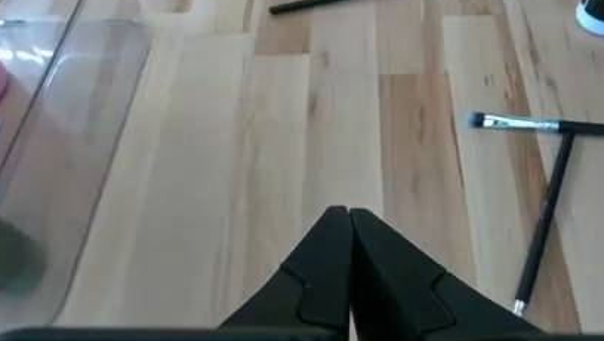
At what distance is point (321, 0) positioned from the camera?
1.111ft

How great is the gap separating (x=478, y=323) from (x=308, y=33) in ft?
0.957

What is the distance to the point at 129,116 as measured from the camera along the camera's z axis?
308mm

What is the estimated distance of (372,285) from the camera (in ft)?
0.263

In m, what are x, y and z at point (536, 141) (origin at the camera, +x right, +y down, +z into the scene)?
(0.133, -0.016, 0.269)

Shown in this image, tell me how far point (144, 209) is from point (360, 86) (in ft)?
0.490

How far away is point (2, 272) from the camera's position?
0.233 m

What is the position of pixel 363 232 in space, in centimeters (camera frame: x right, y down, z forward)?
(1.2, 1.2, 9.1)

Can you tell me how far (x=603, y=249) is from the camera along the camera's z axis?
23.6 cm

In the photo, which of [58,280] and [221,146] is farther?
[221,146]

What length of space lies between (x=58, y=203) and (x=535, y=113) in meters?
0.284

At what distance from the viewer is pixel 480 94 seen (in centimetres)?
28.9

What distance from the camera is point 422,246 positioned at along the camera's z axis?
0.808ft

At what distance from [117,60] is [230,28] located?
8.2 centimetres

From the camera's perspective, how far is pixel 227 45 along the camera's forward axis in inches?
12.99

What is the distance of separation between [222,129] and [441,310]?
9.66 inches

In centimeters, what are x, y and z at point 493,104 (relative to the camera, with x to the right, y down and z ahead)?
(11.5, -4.0, 28.4)

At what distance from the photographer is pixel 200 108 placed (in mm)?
305

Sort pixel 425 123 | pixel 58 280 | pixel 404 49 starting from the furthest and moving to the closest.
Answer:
pixel 404 49
pixel 425 123
pixel 58 280

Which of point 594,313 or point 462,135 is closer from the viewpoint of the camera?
point 594,313

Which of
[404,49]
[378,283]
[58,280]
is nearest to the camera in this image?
[378,283]

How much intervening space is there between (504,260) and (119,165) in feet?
0.730

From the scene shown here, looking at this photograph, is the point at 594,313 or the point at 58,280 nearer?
the point at 594,313
